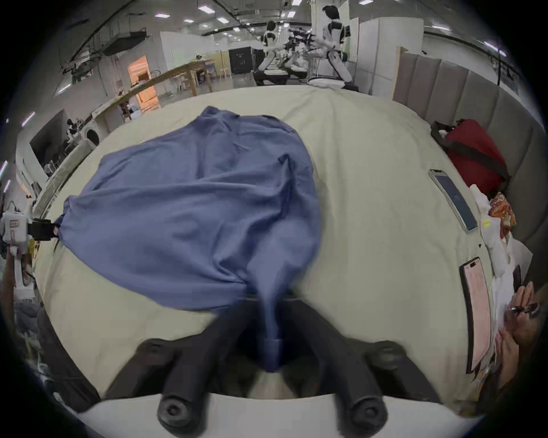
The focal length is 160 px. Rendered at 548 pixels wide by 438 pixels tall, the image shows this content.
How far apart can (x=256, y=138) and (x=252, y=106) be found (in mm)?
281

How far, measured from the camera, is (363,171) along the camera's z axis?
201mm

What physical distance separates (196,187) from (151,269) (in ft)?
0.32

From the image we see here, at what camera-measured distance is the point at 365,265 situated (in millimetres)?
124

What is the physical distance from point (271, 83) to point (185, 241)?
3822 mm

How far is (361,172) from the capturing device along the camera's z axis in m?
0.20

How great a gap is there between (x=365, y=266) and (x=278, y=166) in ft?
0.45

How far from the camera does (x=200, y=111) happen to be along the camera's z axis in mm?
439

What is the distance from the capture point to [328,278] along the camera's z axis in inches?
4.75

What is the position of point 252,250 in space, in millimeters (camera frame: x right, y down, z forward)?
(-17, 26, 128)

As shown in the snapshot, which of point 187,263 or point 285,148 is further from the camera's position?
point 285,148

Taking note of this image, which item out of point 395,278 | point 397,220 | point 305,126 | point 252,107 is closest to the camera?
point 395,278

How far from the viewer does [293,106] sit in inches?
15.11

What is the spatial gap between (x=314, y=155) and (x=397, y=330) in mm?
231

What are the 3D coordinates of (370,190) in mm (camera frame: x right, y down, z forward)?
(122, -36, 178)

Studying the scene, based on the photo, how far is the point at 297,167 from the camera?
6.77 inches

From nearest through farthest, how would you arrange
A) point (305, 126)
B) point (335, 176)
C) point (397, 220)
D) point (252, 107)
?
1. point (397, 220)
2. point (335, 176)
3. point (305, 126)
4. point (252, 107)

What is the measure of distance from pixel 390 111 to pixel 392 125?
0.674ft

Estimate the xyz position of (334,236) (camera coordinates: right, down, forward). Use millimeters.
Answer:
(57, 16, 143)

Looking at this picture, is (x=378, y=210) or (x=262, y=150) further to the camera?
(x=262, y=150)

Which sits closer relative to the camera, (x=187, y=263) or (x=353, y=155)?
(x=187, y=263)

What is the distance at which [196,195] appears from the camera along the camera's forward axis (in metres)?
0.16

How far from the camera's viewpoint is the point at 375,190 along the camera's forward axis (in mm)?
178
